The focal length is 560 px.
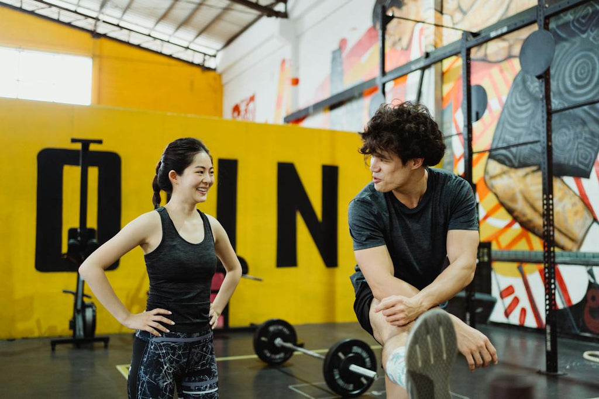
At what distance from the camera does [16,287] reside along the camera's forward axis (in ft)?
16.0

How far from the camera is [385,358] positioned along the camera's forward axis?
154 centimetres

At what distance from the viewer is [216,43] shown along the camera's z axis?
13.6 metres

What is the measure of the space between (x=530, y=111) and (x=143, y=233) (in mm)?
4862

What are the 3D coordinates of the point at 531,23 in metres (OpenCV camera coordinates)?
(1.67, -1.27, 4.04)

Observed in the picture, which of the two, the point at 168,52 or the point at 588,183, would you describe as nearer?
the point at 588,183

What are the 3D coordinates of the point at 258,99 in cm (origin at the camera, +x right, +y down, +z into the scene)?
(-88, -217, 1214)

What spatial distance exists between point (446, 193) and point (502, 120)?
461 cm

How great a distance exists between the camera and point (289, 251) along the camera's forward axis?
5879 mm

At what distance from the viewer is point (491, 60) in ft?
20.2

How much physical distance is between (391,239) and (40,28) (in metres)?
13.2

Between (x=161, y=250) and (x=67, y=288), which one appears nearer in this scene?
(x=161, y=250)

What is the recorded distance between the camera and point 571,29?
512cm

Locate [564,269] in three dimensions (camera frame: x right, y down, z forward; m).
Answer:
(2.43, 0.64, 5.15)

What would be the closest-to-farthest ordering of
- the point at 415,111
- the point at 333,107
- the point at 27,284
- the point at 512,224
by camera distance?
the point at 415,111
the point at 27,284
the point at 512,224
the point at 333,107

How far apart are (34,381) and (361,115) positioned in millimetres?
6177

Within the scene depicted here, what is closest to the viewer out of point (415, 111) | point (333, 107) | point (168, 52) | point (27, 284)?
point (415, 111)

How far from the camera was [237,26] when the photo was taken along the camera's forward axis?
1244cm

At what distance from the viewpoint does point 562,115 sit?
17.0ft

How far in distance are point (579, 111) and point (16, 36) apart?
11.8m

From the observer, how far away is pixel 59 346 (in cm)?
452

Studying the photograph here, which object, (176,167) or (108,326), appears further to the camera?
(108,326)

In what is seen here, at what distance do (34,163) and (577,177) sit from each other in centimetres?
486
